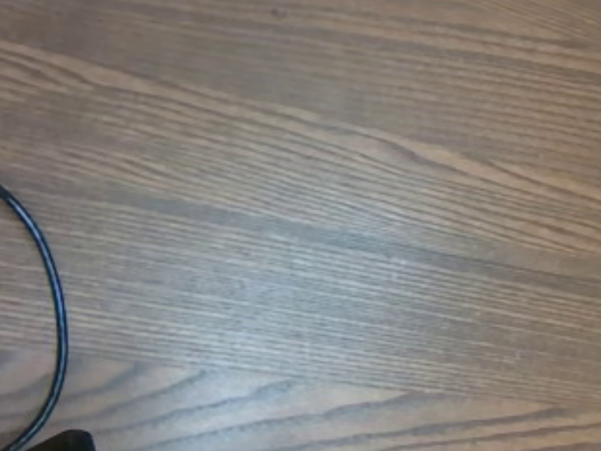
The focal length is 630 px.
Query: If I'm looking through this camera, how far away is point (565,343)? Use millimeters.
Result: About 401 mm.
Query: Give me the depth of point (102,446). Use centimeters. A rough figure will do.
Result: Somewhere near 33 cm.
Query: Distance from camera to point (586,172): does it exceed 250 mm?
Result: yes
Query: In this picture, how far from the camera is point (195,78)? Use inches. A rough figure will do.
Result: Close to 15 in.
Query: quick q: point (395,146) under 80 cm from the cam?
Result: yes
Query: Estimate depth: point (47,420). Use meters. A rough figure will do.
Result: 0.33 m.
